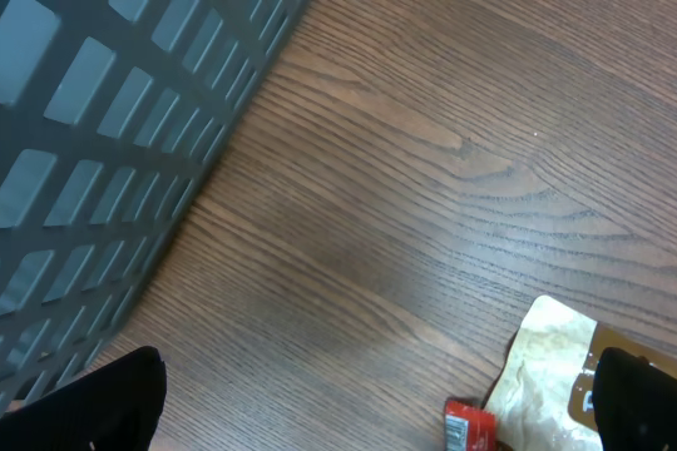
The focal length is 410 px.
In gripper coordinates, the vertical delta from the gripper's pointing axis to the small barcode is 17 cm down.
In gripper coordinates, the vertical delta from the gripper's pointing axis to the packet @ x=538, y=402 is 15 cm down.
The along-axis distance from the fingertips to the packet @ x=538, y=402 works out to 12 cm.
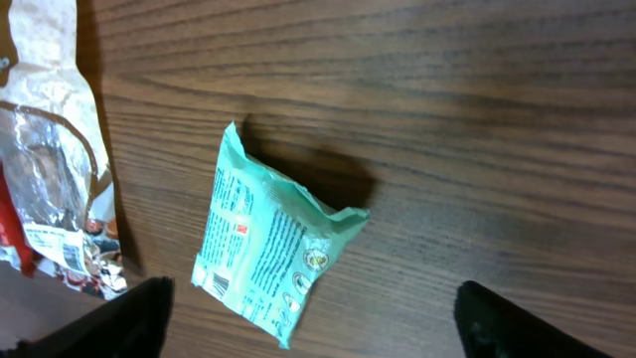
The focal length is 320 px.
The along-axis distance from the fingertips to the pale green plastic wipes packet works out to 6 cm.
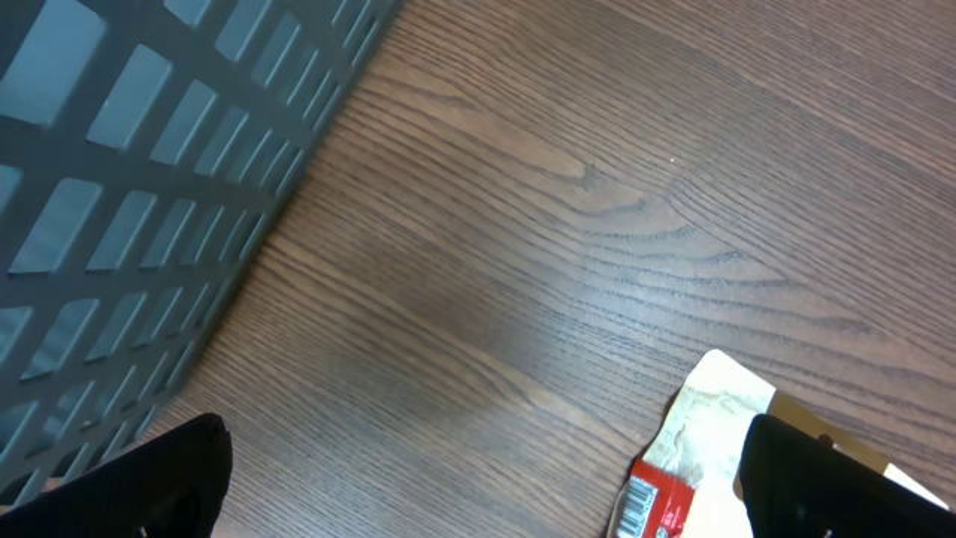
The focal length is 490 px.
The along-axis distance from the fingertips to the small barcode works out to 11 cm.
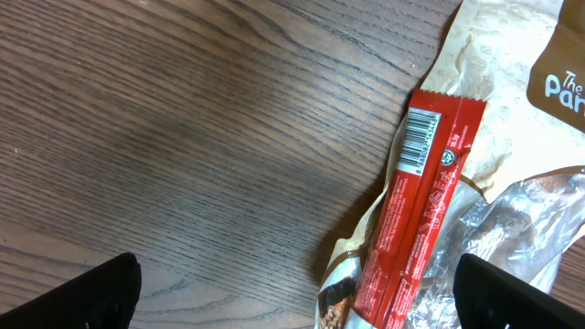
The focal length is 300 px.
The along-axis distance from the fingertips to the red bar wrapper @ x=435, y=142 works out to 7 cm.
